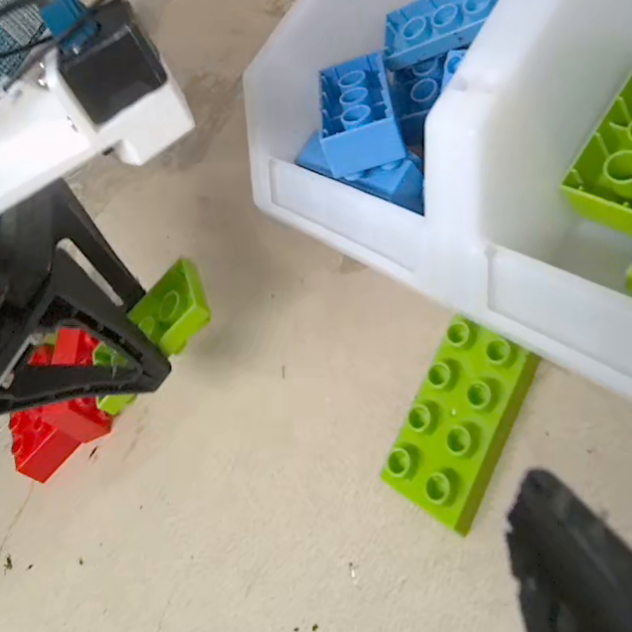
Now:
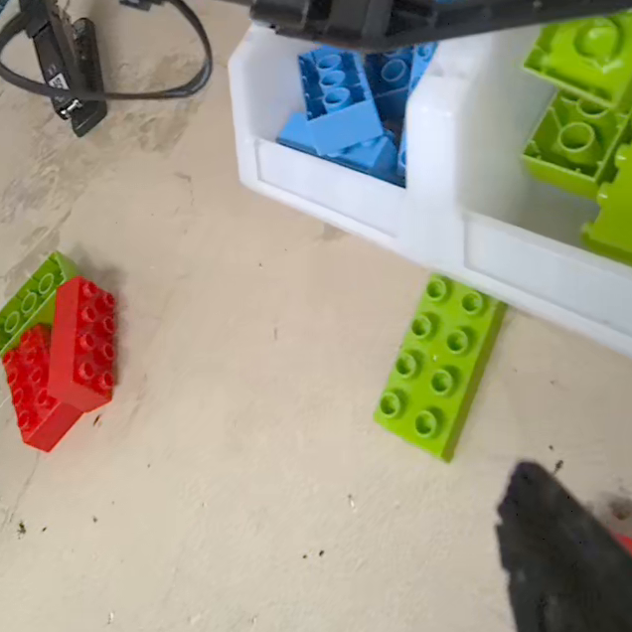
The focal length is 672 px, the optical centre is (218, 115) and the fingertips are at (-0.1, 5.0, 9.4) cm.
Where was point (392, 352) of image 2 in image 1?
[406, 402]
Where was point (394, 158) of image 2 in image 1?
[417, 184]
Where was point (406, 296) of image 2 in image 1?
[426, 340]
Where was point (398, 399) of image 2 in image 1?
[409, 457]
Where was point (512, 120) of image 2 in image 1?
[549, 145]
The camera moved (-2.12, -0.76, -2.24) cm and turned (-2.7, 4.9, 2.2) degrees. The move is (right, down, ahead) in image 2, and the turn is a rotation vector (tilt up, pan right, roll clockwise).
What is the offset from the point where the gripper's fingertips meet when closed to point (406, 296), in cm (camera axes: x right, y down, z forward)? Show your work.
Same point in image 1: (426, 340)
Lens distortion: small
Without the rotation = (426, 340) rotated by (2.7, -4.9, -2.2) degrees = (370, 294)
Shift in x = 370 - 406 = -36 px
Pixels from centre = 370 - 218 = 152 px
Depth = (focal length * move right - pixels from centre * move ahead) / shift = (672 * (-2.12) - 152 * (-2.24)) / (-36) = (-1424.64 - (-340.48)) / (-36) = -1084.16 / (-36) = 30.1 cm
Right of the camera: about 8.4 cm
Down from the camera: about 7.6 cm
From the fingertips = (right, down, depth) - fingertips = (8.4, 7.6, 30.1) - (-0.1, 5.0, 9.4) = (8.5, 2.6, 20.7) cm
Between the fingers? no
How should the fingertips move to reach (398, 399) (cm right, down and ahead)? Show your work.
Same point in image 1: (409, 457)
Lens distortion: small
Without the rotation = (409, 457) rotated by (2.7, -4.9, -2.2) degrees = (357, 405)
Shift in x = 357 - 398 = -41 px
Pixels from centre = 357 - 218 = 139 px
Depth = (focal length * move right - pixels from centre * move ahead) / shift = (672 * (-2.12) - 139 * (-2.24)) / (-41) = (-1424.64 - (-311.36)) / (-41) = -1113.28 / (-41) = 27.2 cm
Right of the camera: about 7.3 cm
Down from the camera: about 10.8 cm
From the fingertips = (right, down, depth) - fingertips = (7.3, 10.8, 27.2) - (-0.1, 5.0, 9.4) = (7.4, 5.8, 17.8) cm
Between the fingers? no
